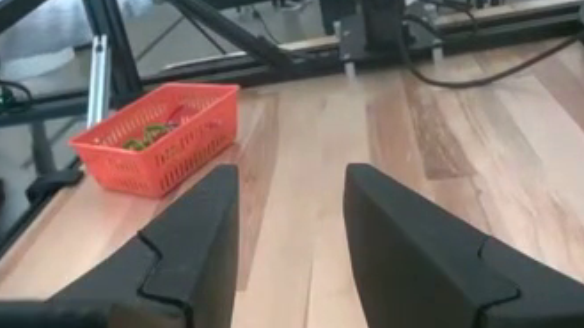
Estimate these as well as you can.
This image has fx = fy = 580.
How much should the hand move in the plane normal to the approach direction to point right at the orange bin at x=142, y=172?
Shift 9.7 cm left and 19.8 cm down.
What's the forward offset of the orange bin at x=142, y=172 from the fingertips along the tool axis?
36.3 cm or so.
